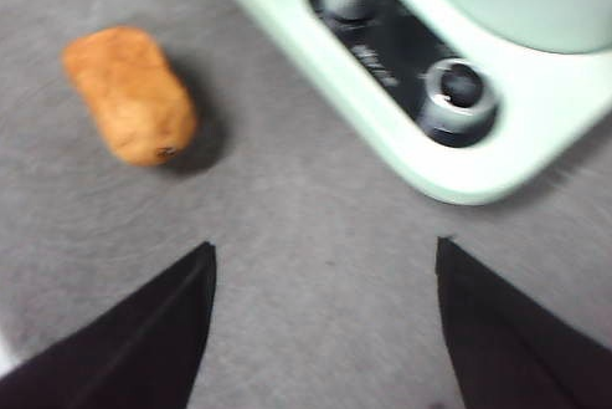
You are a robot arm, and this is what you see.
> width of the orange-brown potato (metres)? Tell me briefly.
0.048m
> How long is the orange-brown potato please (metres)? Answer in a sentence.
It measures roughly 0.082m.
